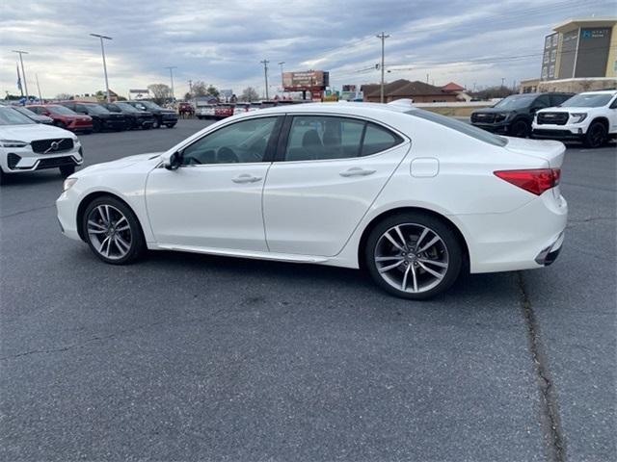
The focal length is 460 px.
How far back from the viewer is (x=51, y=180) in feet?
35.0

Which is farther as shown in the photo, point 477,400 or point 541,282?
point 541,282

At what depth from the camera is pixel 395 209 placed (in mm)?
3717

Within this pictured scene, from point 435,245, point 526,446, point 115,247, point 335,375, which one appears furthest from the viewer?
point 115,247

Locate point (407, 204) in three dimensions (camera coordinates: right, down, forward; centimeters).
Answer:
(77, -21, 364)

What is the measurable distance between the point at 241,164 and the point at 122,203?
54.8 inches

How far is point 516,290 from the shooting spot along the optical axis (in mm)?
4055

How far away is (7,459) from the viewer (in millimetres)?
2260

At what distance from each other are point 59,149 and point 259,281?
7755mm

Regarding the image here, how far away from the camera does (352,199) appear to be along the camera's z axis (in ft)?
12.5

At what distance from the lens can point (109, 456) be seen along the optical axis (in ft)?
7.44

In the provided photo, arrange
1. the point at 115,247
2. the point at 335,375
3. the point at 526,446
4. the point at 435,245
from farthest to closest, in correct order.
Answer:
the point at 115,247
the point at 435,245
the point at 335,375
the point at 526,446

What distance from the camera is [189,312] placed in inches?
148

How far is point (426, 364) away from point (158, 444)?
165 cm

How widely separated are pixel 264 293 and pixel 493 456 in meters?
2.33

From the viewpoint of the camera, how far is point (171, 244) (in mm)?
4559

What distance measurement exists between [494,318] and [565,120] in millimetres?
13192

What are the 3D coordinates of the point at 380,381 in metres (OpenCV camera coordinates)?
(0.43, 0.91, 2.81)

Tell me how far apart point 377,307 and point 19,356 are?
2607 mm

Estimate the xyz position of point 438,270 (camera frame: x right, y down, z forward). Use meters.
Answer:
(1.05, 0.32, 3.77)

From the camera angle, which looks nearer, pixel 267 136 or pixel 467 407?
pixel 467 407

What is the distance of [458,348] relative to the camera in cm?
315

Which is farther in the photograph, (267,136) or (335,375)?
(267,136)
